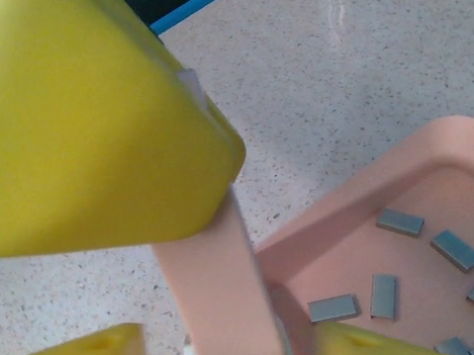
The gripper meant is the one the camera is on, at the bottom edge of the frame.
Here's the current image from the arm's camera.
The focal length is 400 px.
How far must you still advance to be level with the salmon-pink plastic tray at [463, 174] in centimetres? approx. 17.7 centimetres
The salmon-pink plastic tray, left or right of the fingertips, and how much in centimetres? right: 16.0 centimetres
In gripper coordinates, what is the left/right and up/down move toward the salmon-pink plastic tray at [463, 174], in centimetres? right: 16.0 centimetres, down: 3.2 centimetres
